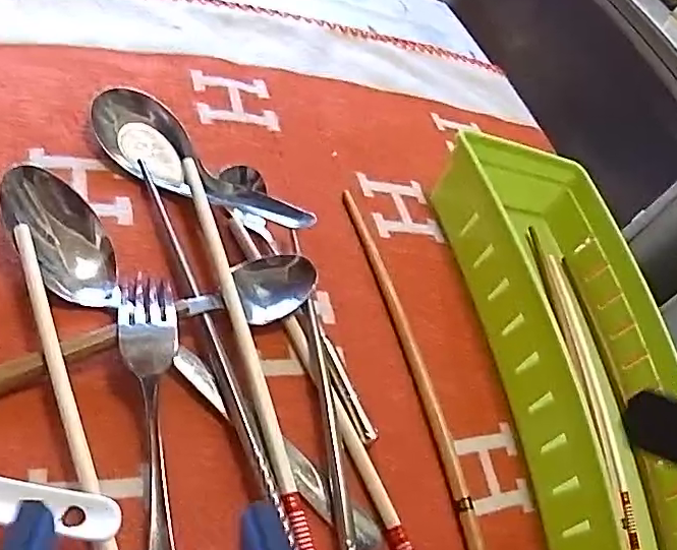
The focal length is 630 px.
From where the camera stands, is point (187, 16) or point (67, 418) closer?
point (67, 418)

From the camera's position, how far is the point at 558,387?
0.27 meters

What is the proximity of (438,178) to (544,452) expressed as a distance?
0.18 metres

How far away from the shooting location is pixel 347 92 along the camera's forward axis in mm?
400

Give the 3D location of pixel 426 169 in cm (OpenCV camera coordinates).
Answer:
(5.7, -6.6, 38.7)

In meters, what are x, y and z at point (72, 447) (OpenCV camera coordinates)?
(-0.084, 0.055, 0.182)

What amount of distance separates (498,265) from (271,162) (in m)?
0.13

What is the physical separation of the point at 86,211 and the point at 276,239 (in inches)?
3.62

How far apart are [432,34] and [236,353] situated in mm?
408

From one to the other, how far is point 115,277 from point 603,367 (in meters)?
0.29

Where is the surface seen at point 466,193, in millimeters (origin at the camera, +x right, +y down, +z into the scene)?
(72, -45, 339)

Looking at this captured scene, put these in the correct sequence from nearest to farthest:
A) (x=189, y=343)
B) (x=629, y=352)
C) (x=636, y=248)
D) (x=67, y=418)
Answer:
(x=67, y=418)
(x=189, y=343)
(x=629, y=352)
(x=636, y=248)

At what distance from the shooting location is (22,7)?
31.8cm

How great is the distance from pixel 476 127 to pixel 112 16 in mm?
265

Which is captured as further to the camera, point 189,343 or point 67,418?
point 189,343

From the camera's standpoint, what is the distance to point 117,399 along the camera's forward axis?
211 mm

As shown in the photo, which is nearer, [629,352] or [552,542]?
[552,542]

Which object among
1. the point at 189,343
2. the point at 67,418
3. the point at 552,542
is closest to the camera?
the point at 67,418

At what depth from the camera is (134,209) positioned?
26.5 centimetres

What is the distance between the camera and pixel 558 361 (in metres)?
0.28

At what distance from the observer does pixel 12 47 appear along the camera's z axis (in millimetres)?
293

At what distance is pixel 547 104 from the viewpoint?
893 millimetres

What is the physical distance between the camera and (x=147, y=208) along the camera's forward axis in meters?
0.27
